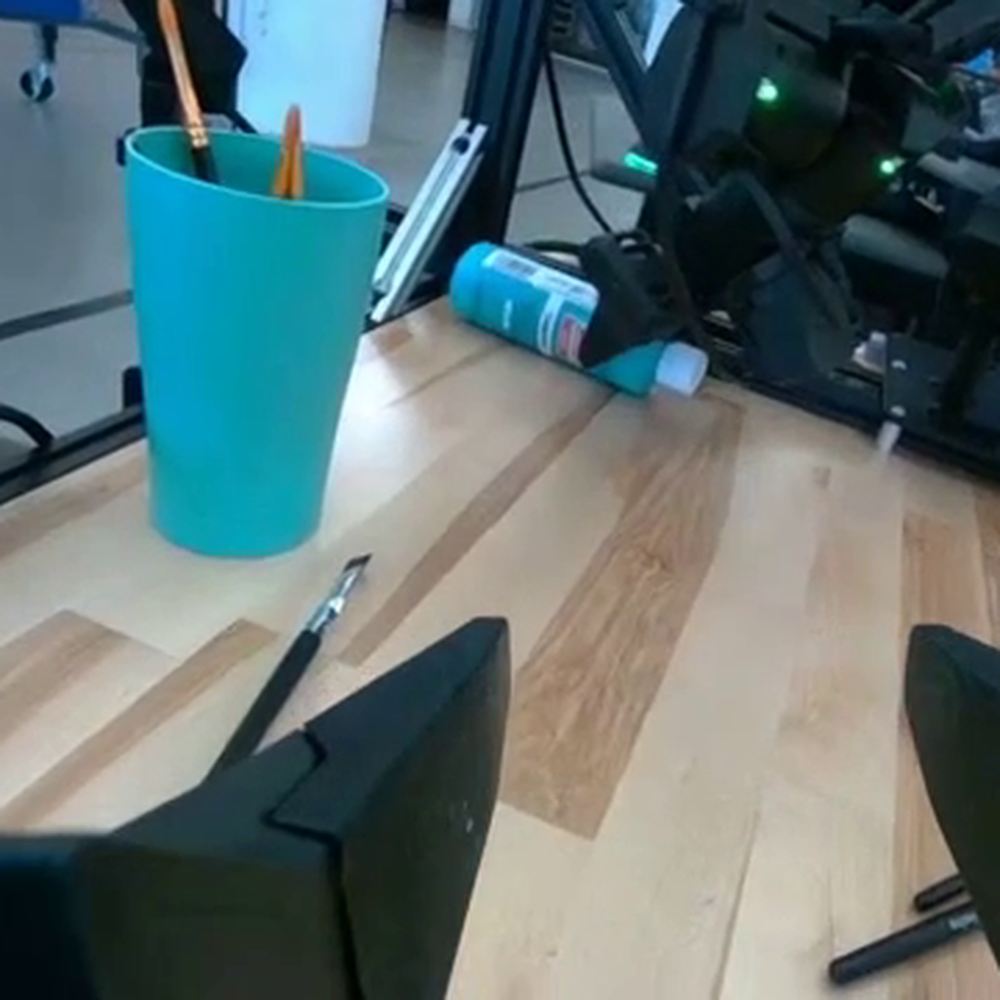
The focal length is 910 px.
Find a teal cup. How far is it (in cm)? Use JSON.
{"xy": [251, 262], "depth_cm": 25.9}
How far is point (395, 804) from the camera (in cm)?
6.9
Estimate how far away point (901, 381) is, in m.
0.621
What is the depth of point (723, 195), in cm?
43.7
